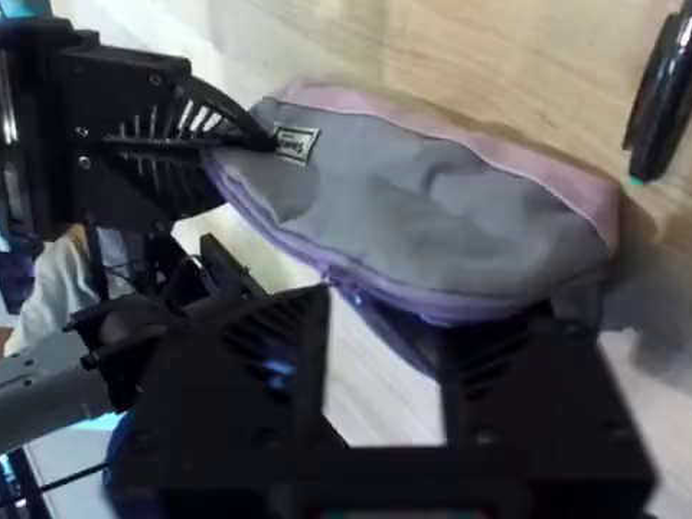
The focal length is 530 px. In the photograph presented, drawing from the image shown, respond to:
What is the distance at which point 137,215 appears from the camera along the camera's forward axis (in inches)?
10.91

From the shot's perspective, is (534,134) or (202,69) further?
(202,69)

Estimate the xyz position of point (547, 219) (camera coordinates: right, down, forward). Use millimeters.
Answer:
(72, -14, 186)

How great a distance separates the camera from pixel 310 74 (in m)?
0.335

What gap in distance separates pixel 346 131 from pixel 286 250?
0.075 m

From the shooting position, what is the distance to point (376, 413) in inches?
16.10

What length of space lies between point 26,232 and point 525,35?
0.250m

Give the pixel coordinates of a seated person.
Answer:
(42, 294)

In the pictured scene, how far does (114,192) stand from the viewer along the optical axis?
0.271 meters

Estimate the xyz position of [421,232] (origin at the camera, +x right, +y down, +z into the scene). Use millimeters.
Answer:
(27, -9, 184)

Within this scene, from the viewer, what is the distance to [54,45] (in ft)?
0.812

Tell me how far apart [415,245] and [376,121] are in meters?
0.081

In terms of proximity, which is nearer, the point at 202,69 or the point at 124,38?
the point at 202,69

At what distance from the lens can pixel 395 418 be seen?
1.283 feet

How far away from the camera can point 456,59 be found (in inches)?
9.62

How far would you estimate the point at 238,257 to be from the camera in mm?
518

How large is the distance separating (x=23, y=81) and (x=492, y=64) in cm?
20.9

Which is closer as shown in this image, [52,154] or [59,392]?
[52,154]
